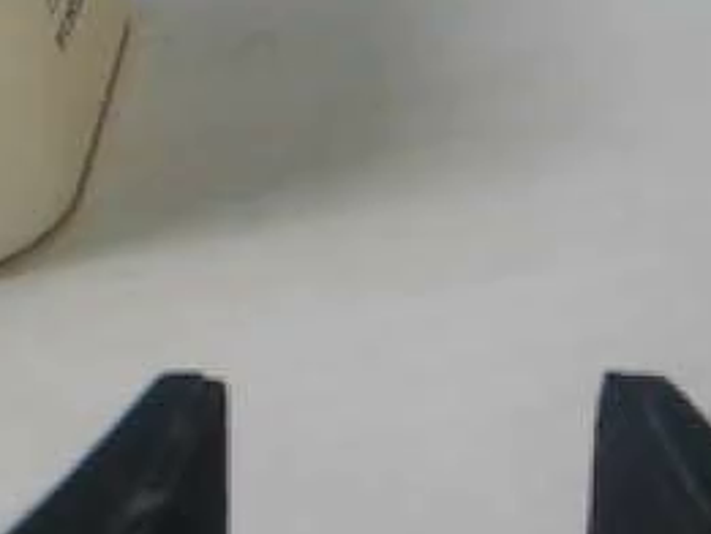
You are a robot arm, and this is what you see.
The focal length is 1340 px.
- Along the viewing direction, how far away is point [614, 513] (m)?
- 0.110 m
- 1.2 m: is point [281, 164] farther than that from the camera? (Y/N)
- N
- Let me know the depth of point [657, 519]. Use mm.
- 97 mm
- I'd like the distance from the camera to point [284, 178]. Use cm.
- 51.1 cm
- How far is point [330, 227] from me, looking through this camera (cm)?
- 48.1 cm
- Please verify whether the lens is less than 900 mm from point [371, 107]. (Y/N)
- Y
